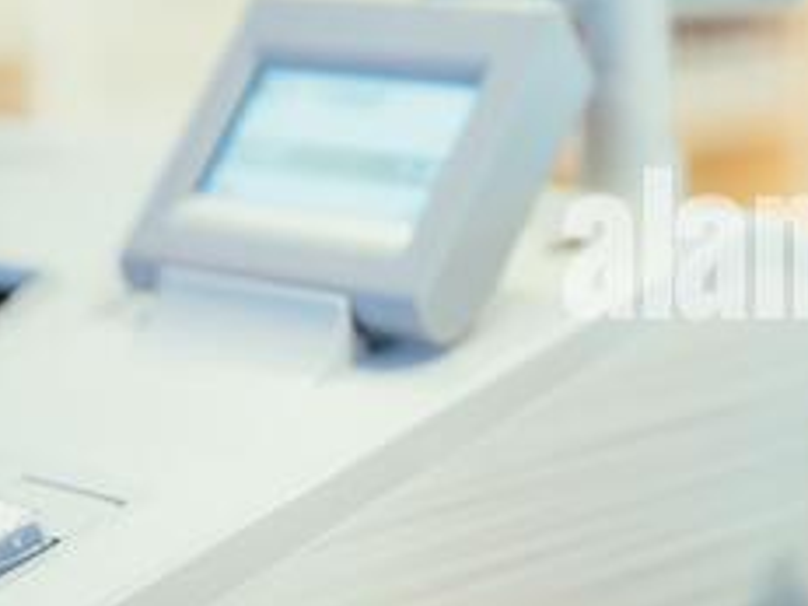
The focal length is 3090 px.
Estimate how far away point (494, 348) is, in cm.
87.7
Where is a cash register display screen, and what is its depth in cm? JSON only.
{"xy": [341, 141], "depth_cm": 92.1}
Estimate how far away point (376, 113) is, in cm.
91.6
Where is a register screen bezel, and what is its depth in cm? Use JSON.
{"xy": [459, 187], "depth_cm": 87.0}
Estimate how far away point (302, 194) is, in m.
0.92
